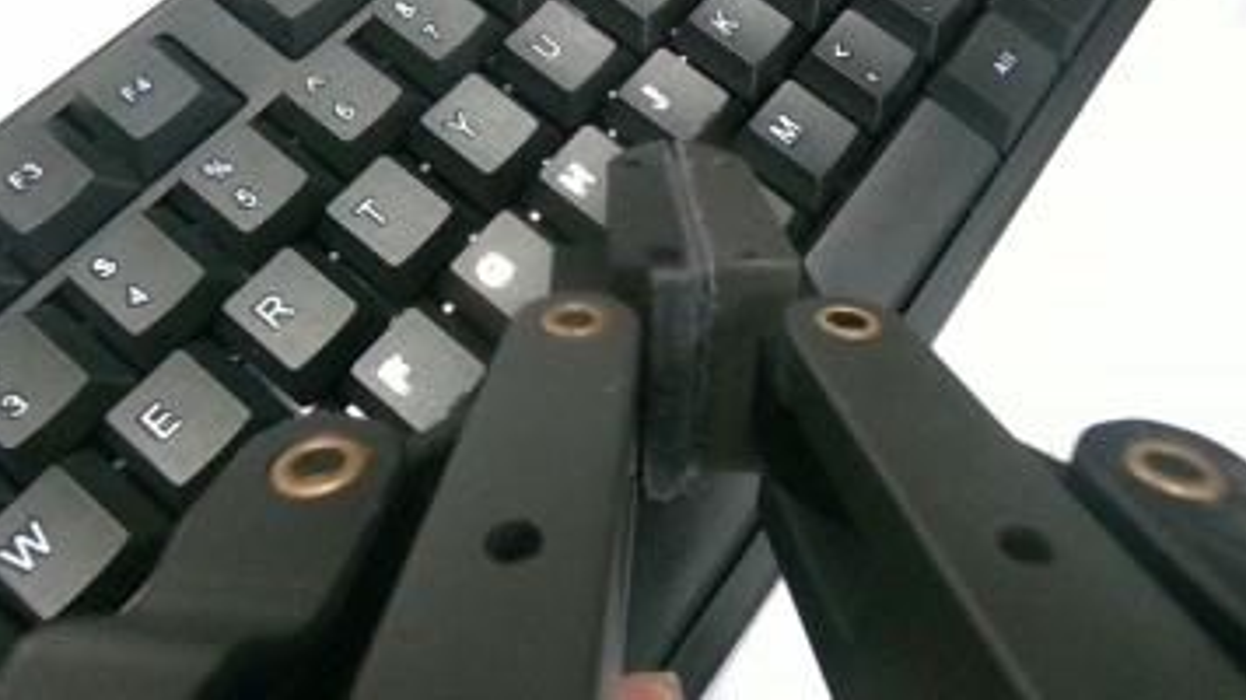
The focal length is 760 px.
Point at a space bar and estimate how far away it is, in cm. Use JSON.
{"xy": [880, 243], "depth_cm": 11.5}
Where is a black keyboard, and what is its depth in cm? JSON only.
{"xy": [243, 236], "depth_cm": 10.4}
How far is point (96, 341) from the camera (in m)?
0.101
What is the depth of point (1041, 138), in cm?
12.9
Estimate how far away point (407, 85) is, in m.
0.119
